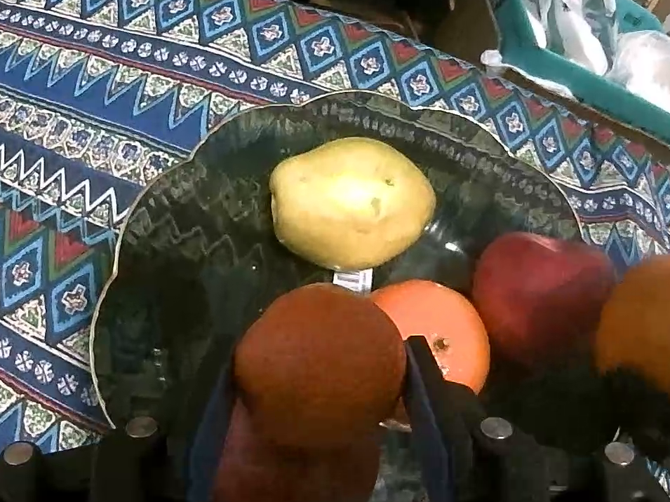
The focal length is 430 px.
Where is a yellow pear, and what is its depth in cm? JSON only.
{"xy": [352, 203], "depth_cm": 17.9}
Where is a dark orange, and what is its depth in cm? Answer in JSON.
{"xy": [320, 364], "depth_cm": 9.8}
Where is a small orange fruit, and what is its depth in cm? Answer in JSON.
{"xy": [443, 329], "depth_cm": 16.2}
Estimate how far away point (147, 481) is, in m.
0.064
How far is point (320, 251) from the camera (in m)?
0.190
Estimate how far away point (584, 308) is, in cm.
15.8
